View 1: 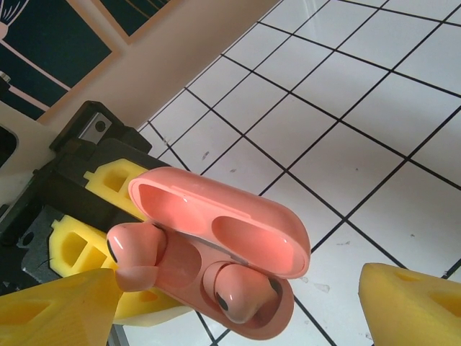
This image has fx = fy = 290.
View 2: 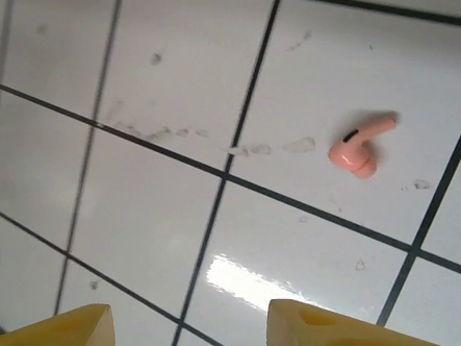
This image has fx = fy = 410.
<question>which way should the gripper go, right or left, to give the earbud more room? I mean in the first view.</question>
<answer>Right</answer>
